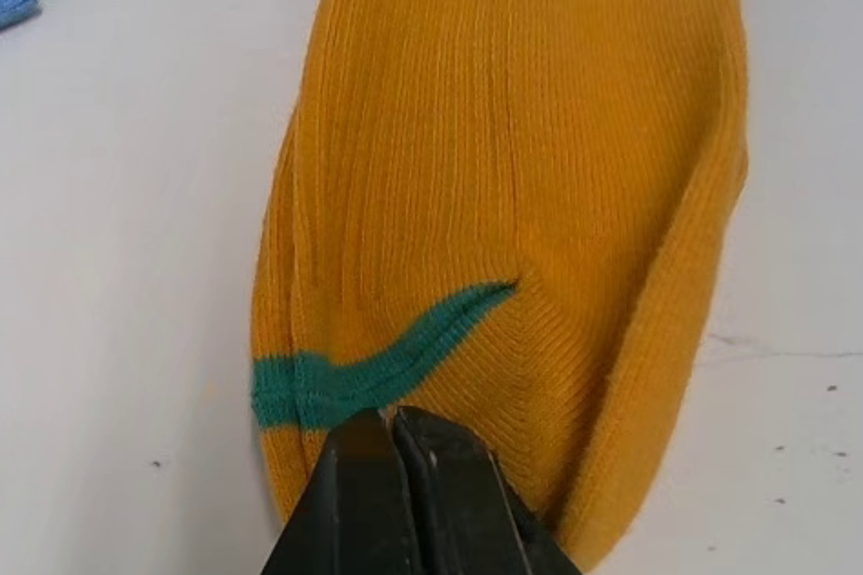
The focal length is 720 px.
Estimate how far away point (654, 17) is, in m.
0.135
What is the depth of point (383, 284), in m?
0.112
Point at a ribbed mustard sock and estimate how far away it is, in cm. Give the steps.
Position in the image: (512, 170)
Opposite edges: (276, 181), (717, 256)
Span in pixels = √((717 − 276)² + (256 − 181)²) = 447 px
Actual span ≈ 7.0 cm
Depth = focal length × actual span ÷ span in pixels = 720 × 7.0 ÷ 447 = 11.3 cm
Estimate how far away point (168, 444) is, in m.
0.109
